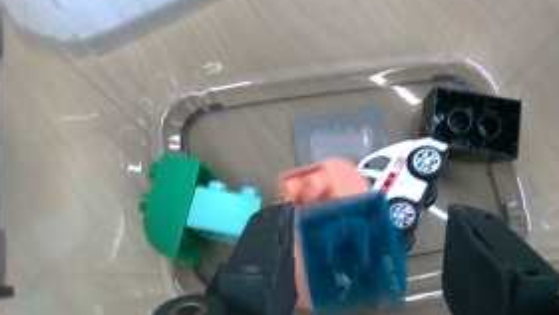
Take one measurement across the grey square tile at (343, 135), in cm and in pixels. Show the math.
True size ≈ 5.0 cm
Edges: (296, 142), (384, 130)
Size in pixels = √((384 - 296)² + (142 - 130)²) = 89 px
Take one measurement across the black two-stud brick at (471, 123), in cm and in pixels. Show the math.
True size ≈ 3.2 cm
Edges: (466, 157), (477, 94)
Size in pixels = √((477 - 466)² + (157 - 94)²) = 64 px
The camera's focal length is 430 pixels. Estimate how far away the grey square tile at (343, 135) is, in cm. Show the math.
Distance from the camera = focal length · true size / size in pixels = 430 · 5.0 / 89 = 24.2 cm
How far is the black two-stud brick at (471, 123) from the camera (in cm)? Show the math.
Distance from the camera = focal length · true size / size in pixels = 430 · 3.2 / 64 = 21.5 cm
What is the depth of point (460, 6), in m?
0.265
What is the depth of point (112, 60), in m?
0.246
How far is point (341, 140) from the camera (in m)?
0.241
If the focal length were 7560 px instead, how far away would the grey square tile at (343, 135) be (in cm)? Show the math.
Distance from the camera = focal length · true size / size in pixels = 7560 · 5.0 / 89 = 424.7 cm
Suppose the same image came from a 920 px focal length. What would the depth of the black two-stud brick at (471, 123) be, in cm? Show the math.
Distance from the camera = focal length · true size / size in pixels = 920 · 3.2 / 64 = 46.0 cm
